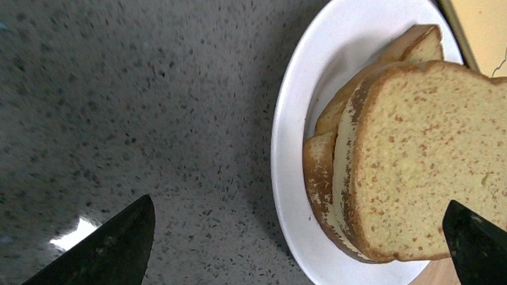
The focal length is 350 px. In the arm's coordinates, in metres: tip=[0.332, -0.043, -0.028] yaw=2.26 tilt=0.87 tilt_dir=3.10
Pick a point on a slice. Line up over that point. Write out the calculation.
Slice: pixel (434, 129)
Where the gripper would land: (180, 195)
Gap right in the image ~ 0.107 m
Gap up in the image ~ 0.035 m
Image right, in the arm's axes = (cos(yaw), sin(yaw)) = (cos(2.26), sin(2.26)) = (-0.636, 0.772)
Image up, in the arm's axes = (-sin(yaw), cos(yaw)) = (-0.772, -0.636)
Move = gap right * image right + gap up * image up = 0.107 * (-0.636, 0.772) + 0.035 * (-0.772, -0.636) = (-0.095, 0.060) m
New position = tip + move = (0.332, -0.043) + (-0.095, 0.060) = (0.237, 0.017) m
Distance to move = sqrt((-0.095)**2 + 0.060**2) = 0.112 m
Lined up already (within 0.02 m)? 0.112 >= 0.02, so no
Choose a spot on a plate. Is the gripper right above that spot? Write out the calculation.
Plate: pixel (376, 9)
Where the gripper would land: (180, 195)
Gap right in the image ~ 0.097 m
Gap up in the image ~ 0.107 m
Image right, in the arm's axes = (cos(yaw), sin(yaw)) = (cos(2.26), sin(2.26)) = (-0.636, 0.772)
Image up, in the arm's axes = (-sin(yaw), cos(yaw)) = (-0.772, -0.636)
Move = gap right * image right + gap up * image up = 0.097 * (-0.636, 0.772) + 0.107 * (-0.772, -0.636) = (-0.144, 0.007) m
New position = tip + move = (0.332, -0.043) + (-0.144, 0.007) = (0.188, -0.036) m
Distance to move = sqrt((-0.144)**2 + 0.007**2) = 0.144 m
Lined up (within 0.02 m)? 0.144 >= 0.02, so no
